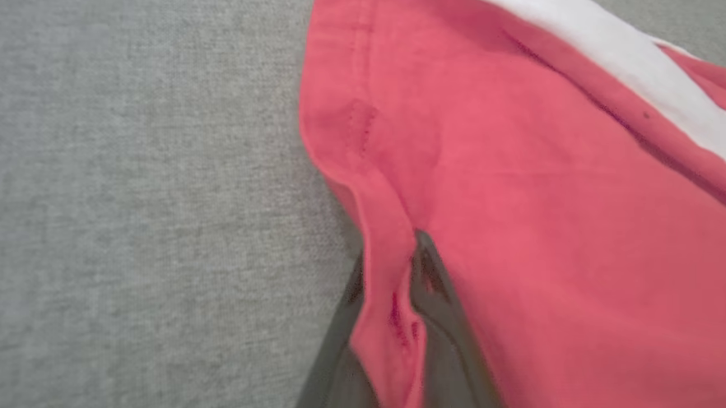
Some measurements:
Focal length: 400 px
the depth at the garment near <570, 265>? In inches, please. Its depth is about 4 inches.
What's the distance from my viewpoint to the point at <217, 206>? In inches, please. About 4 inches from the camera.
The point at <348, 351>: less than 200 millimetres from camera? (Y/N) Y
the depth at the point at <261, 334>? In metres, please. I'd say 0.09 metres.
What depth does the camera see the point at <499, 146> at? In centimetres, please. Roughly 11 centimetres from the viewpoint.
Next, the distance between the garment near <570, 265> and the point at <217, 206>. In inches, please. I'd say 3 inches.
